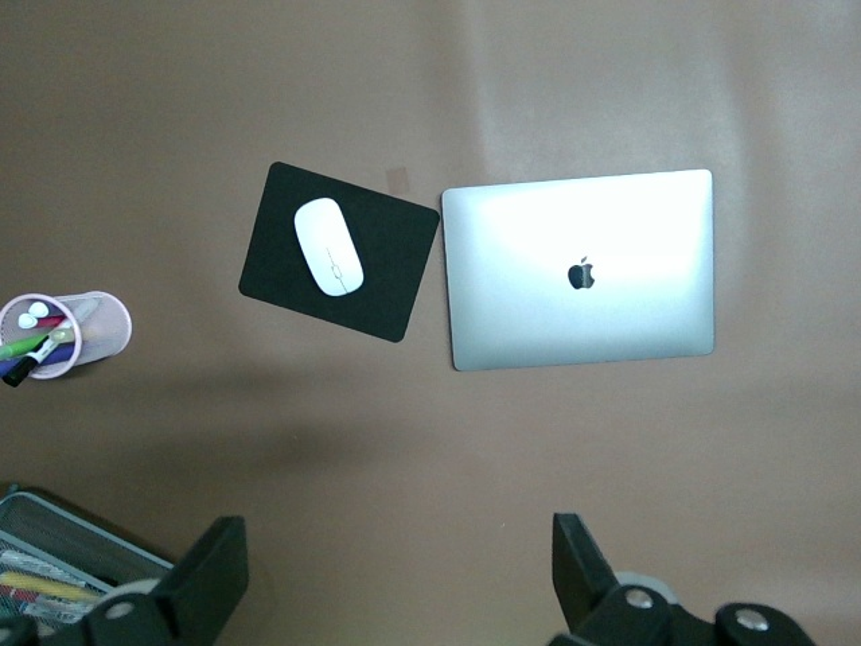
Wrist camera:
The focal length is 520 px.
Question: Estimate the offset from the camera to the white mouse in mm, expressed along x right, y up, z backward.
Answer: (-116, 77, -596)

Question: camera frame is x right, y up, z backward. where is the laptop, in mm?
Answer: (177, 67, -596)

